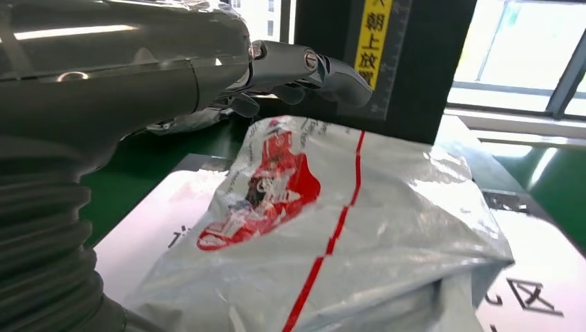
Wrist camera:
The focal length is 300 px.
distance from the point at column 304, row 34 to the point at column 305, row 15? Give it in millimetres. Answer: 15
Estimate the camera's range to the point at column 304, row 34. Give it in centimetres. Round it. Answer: 25
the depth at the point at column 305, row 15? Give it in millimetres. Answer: 247
